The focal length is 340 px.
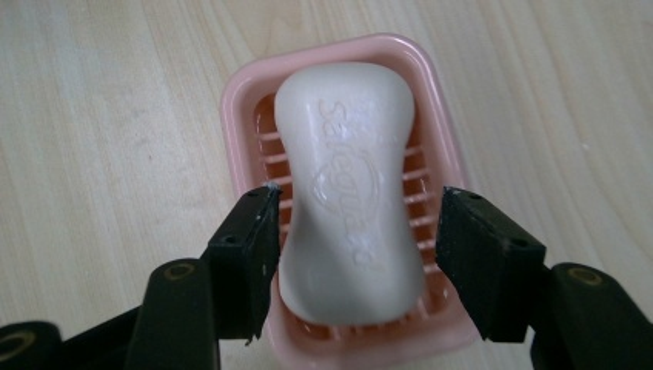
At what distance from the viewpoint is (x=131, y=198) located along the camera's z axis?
0.16 m

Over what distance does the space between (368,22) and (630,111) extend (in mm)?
132

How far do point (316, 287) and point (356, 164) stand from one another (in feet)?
0.14

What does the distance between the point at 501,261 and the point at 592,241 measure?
12.1cm

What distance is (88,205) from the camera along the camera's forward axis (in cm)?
15.7

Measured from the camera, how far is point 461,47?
0.533ft

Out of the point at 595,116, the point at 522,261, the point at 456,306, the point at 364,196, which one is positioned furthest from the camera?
the point at 595,116

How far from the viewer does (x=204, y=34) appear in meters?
0.17

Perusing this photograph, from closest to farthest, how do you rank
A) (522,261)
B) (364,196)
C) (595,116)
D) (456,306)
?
(522,261), (364,196), (456,306), (595,116)

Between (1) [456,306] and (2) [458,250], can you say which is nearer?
(2) [458,250]

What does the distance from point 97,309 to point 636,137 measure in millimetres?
263

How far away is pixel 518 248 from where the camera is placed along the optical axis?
6.6cm

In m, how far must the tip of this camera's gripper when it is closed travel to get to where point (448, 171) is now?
0.04

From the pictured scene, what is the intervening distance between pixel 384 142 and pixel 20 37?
0.620ft

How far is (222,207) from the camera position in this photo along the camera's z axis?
0.16 metres

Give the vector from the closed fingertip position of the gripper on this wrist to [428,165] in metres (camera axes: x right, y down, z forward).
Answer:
(0.033, -0.014, 0.022)

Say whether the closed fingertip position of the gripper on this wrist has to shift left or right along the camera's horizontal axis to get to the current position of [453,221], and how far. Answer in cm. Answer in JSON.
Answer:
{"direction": "right", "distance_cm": 2.5}

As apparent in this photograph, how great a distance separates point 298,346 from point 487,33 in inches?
6.50

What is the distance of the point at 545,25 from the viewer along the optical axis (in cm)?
16.3

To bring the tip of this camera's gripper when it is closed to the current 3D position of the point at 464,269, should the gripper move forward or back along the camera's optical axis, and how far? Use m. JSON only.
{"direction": "back", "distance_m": 0.029}

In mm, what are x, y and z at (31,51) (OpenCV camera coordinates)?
(-146, -66, 165)

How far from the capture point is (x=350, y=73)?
0.374 feet

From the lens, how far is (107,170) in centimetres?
15.8

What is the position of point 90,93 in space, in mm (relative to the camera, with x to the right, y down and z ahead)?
(-115, -45, 162)

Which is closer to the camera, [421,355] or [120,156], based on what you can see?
[421,355]

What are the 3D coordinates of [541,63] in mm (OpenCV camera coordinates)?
(105, -59, 161)

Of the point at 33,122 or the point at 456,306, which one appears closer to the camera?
the point at 456,306
